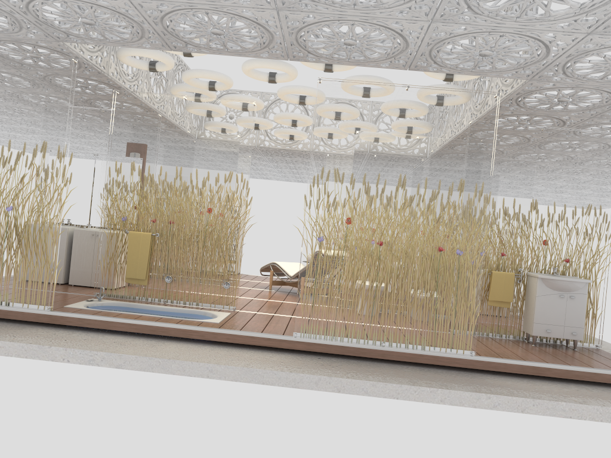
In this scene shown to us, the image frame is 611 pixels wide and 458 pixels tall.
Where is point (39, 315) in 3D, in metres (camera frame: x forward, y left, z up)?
(5.40, 2.72, -0.89)

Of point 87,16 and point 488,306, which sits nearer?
point 87,16

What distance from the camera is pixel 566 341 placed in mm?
6315

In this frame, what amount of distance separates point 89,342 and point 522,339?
487 centimetres

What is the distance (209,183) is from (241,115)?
931 millimetres

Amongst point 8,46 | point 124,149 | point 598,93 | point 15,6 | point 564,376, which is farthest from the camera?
point 124,149

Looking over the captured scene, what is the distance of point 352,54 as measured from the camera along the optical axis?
17.6ft

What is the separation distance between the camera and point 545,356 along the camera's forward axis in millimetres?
5561

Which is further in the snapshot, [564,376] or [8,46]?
[8,46]

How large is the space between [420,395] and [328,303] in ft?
4.10

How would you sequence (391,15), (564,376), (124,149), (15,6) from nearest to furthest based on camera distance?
(391,15), (15,6), (564,376), (124,149)

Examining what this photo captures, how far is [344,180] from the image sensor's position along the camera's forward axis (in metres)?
5.25

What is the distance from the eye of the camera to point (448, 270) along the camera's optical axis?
205 inches

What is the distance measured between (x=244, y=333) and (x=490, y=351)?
2558 mm

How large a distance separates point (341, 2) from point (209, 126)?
3.04 m

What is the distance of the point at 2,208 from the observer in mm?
5411

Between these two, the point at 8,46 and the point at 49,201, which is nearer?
the point at 49,201

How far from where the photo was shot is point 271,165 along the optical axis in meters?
14.6

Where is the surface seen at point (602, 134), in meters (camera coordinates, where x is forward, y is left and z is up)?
(6.37, -3.58, 1.14)

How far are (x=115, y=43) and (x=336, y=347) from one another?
12.5ft

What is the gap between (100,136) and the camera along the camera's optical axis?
7923mm

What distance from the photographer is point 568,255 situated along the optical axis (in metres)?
6.37

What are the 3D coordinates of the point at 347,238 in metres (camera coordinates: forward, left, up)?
(5.25, -0.42, -0.10)
